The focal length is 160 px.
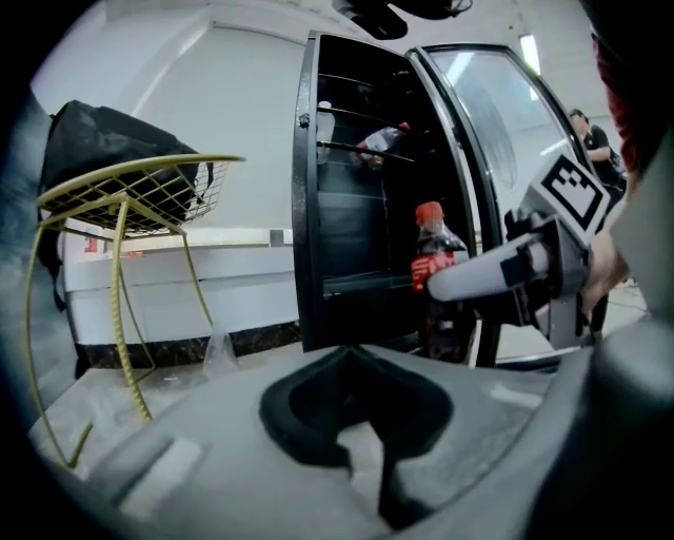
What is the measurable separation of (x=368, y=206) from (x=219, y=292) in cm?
59.1

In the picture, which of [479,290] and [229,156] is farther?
[229,156]

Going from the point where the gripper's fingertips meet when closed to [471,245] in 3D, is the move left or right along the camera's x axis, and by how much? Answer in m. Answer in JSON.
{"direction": "right", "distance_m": 0.268}

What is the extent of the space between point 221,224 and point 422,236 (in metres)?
0.787

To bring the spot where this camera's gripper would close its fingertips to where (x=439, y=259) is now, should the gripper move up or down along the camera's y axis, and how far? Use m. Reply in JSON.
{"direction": "up", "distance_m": 0.060}

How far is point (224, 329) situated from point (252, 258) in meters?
0.256

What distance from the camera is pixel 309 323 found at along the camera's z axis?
0.197 m

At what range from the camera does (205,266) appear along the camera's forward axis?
415 millimetres

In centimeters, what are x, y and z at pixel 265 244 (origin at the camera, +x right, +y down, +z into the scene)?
(-37.1, -11.4, 72.3)

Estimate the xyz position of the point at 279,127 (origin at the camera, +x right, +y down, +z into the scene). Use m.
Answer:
(-0.379, -0.847, 0.737)

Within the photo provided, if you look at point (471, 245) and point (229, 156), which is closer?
point (229, 156)

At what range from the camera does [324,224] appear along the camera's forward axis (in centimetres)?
50.8

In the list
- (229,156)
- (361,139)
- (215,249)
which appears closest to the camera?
(229,156)

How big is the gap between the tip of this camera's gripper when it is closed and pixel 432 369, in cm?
5.9

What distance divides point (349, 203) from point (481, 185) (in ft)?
1.288

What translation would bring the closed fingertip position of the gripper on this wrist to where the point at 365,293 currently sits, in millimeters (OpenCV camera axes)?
(32, -9, 157)

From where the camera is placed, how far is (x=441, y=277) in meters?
0.114

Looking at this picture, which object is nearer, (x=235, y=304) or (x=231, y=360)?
(x=231, y=360)

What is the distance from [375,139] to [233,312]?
73.5 centimetres

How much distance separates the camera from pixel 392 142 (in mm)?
417

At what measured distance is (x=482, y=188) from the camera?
237 millimetres

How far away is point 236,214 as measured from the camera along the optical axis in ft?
2.097

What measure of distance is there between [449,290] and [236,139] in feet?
3.504

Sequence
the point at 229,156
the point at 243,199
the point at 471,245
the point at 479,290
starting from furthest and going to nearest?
the point at 243,199
the point at 471,245
the point at 229,156
the point at 479,290

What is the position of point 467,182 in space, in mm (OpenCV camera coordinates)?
(289, -197, 289)

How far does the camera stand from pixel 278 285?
562mm

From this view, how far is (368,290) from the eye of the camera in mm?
268
